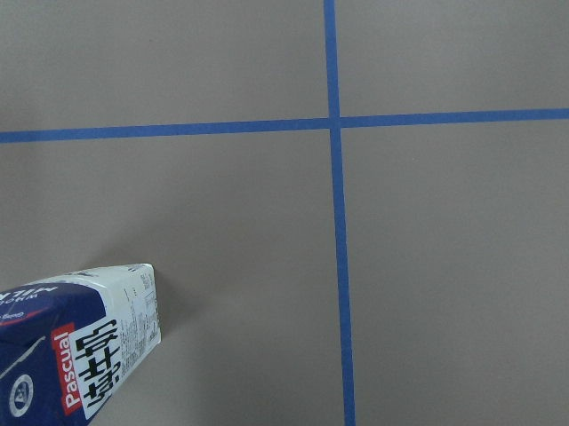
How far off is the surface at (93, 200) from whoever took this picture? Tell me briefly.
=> Maybe 0.373 m.
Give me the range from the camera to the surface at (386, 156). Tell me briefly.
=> Approximately 0.380 m.
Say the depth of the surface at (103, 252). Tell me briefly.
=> The camera is 0.373 m from the surface at (103, 252).
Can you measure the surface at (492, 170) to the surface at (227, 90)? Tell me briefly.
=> About 0.256 m apart.
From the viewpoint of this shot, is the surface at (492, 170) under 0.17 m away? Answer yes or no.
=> no
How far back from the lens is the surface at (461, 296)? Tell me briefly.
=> About 0.382 m.
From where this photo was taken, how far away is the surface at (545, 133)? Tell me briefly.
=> 0.385 m.
